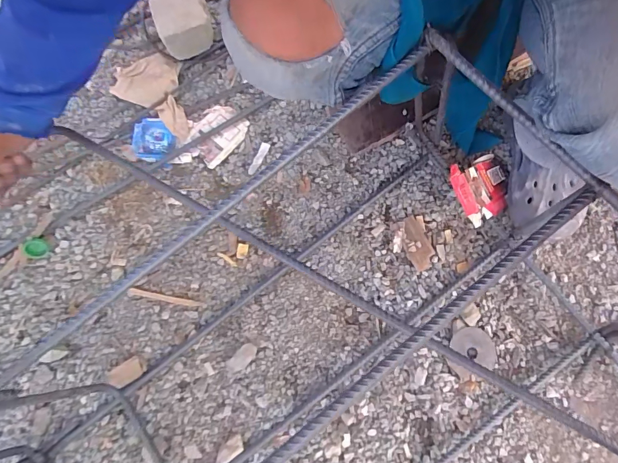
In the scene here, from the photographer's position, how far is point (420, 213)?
58.6 cm

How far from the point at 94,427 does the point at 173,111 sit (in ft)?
1.569

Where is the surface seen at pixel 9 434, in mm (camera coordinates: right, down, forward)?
(-395, 269, 613)

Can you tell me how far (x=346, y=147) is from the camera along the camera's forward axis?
0.628 meters

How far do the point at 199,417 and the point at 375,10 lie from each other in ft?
1.791

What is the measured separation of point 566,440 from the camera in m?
0.494

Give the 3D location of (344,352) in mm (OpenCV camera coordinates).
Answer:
(53, 166, 561)

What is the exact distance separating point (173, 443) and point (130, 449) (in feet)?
0.192

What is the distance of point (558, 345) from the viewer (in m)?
0.514

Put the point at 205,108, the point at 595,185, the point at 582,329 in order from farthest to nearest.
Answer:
1. the point at 205,108
2. the point at 582,329
3. the point at 595,185

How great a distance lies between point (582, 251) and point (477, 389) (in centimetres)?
24.8

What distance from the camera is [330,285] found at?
0.393 m

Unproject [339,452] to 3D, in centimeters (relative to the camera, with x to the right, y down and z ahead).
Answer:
(4.3, 28.1, 53.2)

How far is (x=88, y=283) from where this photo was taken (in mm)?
658

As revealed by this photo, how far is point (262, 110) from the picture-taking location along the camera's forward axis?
67.7 cm

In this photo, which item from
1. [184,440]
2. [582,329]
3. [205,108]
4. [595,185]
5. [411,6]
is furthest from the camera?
[205,108]

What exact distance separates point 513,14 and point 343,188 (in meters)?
0.332

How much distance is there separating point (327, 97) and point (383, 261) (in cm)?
30.1

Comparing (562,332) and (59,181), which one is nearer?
(562,332)

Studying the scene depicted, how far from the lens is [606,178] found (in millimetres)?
244

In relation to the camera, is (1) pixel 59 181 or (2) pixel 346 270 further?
(1) pixel 59 181

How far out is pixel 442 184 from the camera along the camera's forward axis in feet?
1.927
